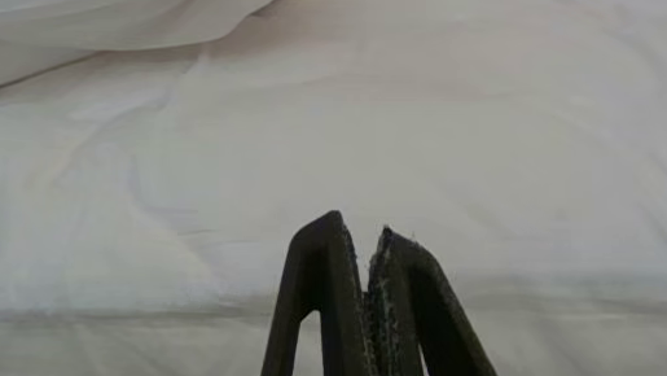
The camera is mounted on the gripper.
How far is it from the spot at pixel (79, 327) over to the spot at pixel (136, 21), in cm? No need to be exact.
19
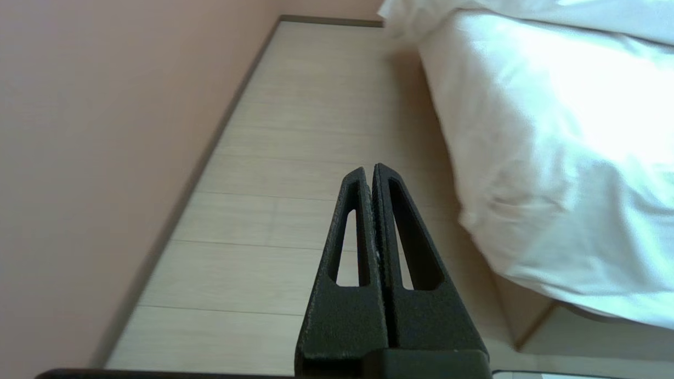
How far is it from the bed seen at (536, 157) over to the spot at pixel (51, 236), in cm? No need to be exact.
72
